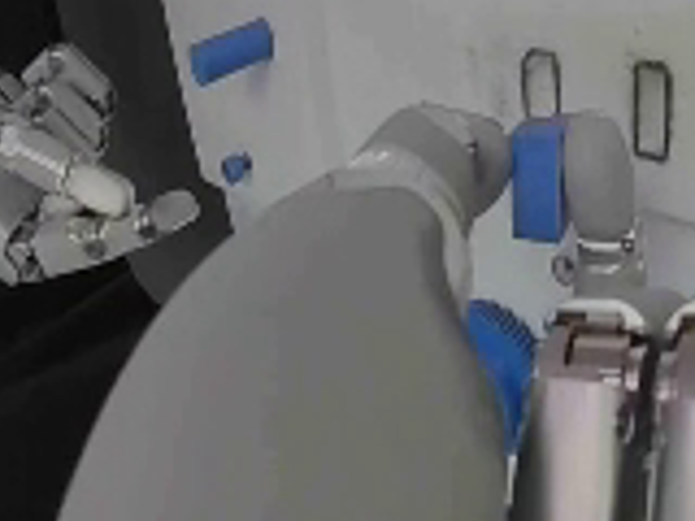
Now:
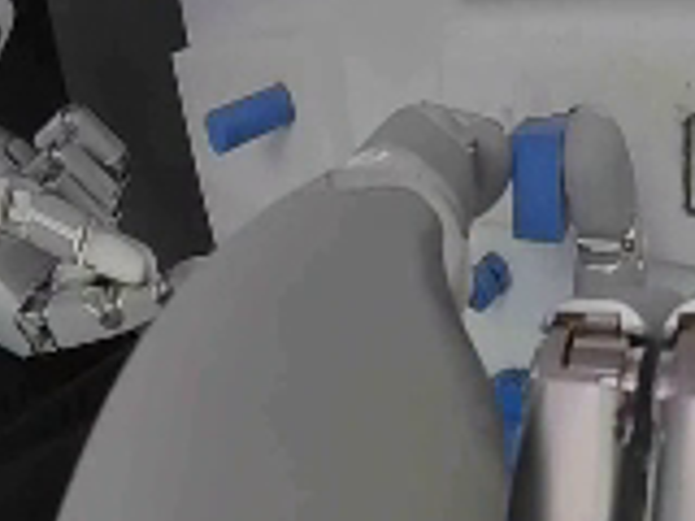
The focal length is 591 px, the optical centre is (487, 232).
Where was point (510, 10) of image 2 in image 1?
out of view
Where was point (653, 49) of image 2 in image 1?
out of view
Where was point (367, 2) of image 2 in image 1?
out of view
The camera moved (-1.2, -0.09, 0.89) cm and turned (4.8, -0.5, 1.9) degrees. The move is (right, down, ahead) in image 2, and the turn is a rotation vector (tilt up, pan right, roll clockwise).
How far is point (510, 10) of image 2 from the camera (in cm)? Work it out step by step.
Match in image 1: out of view, so can't triangulate
Depth by eye ≈ 18.7 cm
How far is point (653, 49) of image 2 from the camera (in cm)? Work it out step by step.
Match in image 1: out of view, so can't triangulate
Depth by eye ≈ 15.6 cm
